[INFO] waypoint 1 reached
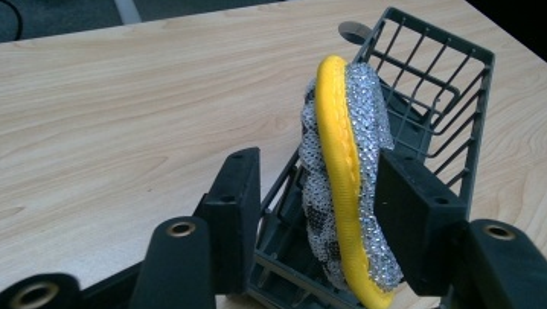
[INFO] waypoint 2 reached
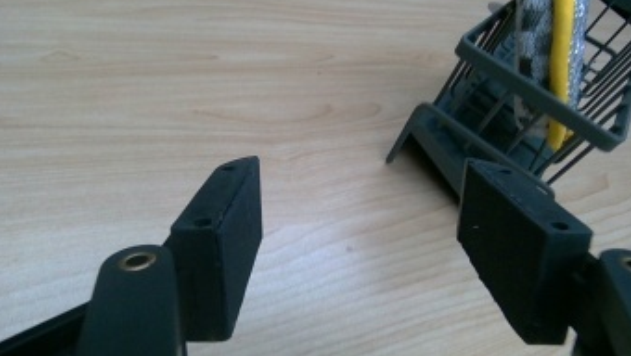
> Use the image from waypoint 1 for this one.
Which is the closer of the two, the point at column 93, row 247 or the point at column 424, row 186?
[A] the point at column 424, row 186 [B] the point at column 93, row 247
[A]
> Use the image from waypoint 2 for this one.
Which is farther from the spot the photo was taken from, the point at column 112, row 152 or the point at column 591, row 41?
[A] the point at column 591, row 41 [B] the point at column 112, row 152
[A]
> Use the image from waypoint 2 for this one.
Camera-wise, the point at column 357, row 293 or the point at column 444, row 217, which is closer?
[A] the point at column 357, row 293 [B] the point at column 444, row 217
[A]
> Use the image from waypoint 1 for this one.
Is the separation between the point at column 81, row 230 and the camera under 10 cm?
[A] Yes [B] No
[B]
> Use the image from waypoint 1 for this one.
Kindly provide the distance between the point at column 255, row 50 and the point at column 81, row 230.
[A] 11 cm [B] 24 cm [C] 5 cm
[B]
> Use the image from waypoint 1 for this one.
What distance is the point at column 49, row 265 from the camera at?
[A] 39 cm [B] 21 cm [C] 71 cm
[B]
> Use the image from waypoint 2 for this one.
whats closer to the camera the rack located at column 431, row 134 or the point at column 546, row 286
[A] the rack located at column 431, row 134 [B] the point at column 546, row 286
[B]
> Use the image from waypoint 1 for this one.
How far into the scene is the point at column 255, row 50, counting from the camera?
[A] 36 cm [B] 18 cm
[A]
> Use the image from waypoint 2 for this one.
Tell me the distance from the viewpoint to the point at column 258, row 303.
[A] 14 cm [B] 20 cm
[B]
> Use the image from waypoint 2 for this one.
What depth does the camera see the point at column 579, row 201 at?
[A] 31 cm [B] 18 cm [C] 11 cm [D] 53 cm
[A]
